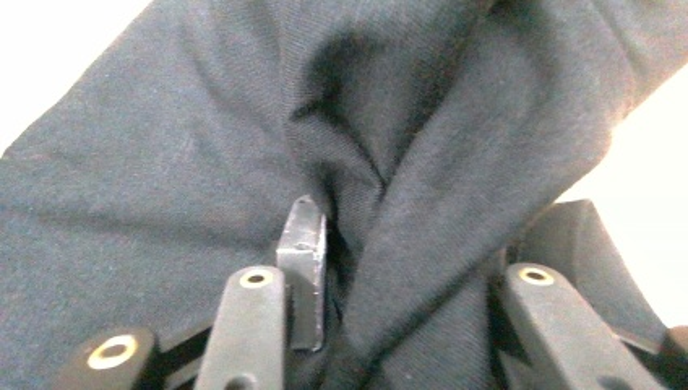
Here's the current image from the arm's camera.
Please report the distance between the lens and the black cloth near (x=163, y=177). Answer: 9.9 cm.
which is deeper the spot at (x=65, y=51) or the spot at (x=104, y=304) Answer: The spot at (x=65, y=51).
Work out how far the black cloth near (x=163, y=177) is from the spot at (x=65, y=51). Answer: 14.9 cm.
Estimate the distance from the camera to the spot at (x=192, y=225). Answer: 9.6 cm.
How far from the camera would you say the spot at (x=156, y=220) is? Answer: 9.6 cm.
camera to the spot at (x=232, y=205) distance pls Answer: 9.6 cm.
